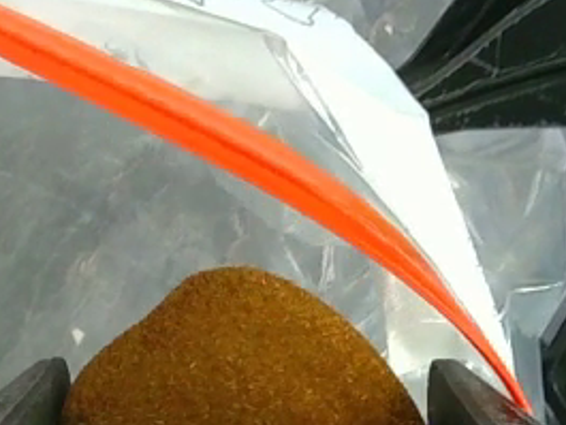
Query: As seen in the photo, which lies farther from the camera: point (223,133) or point (276,246)? Answer in a sentence.
Result: Point (276,246), it's more distant.
Query: does point (182,334) sit further than 0.07 m away from the lens
Yes or no?
Result: Yes
Query: From the camera, how far is point (370,383)? Answer in a sentence.
Result: It's 0.126 m away.
